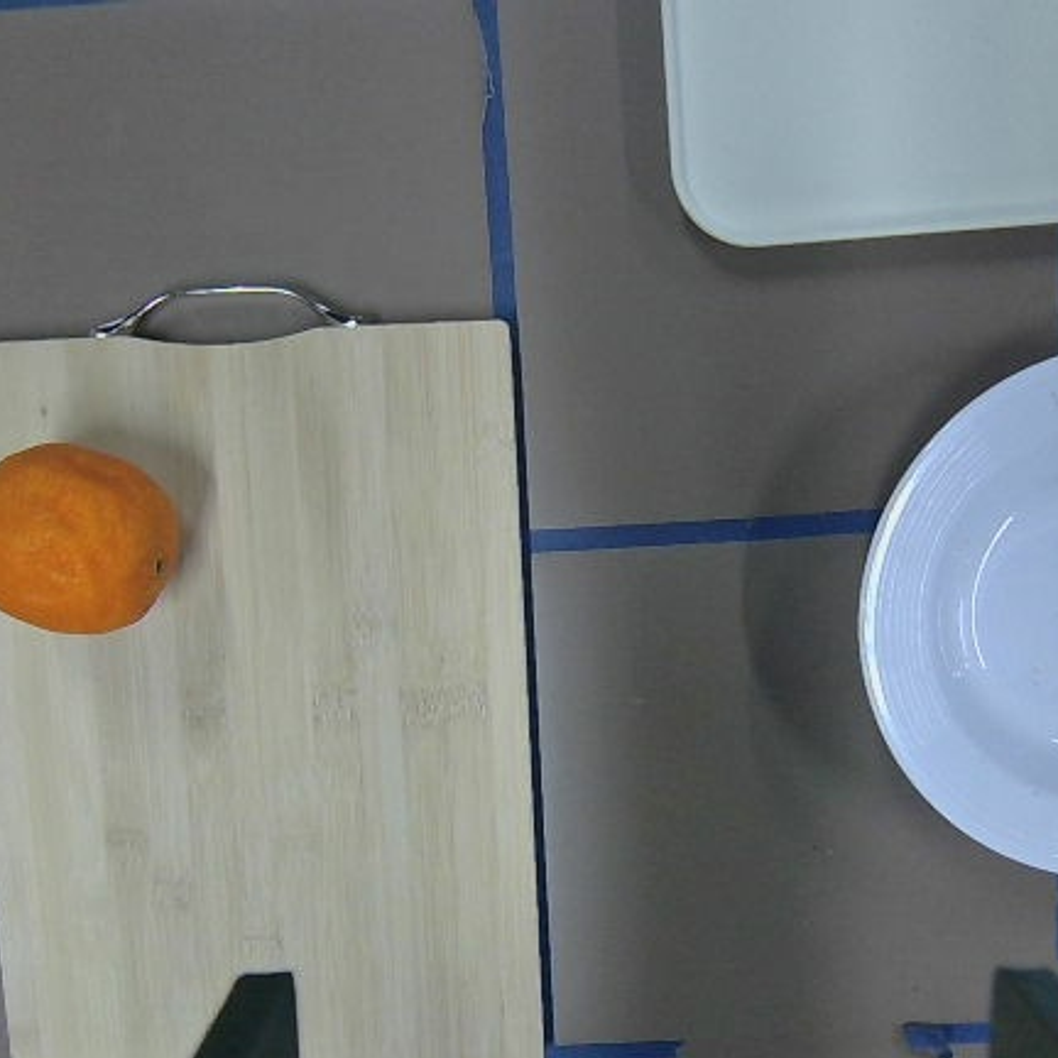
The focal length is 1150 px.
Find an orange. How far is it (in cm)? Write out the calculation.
Position in the image: (69, 537)
Edge pixels: (44, 630), (103, 451)
Span in pixels = sqrt((103 - 44)^2 + (630 - 451)^2) = 188 px
Real span ≈ 7.2 cm
Depth = focal length * real span / span in pixels = 1150 * 7.2 / 188 = 44.0 cm
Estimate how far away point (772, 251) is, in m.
0.475
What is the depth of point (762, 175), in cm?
46.7
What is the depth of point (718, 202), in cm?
46.8
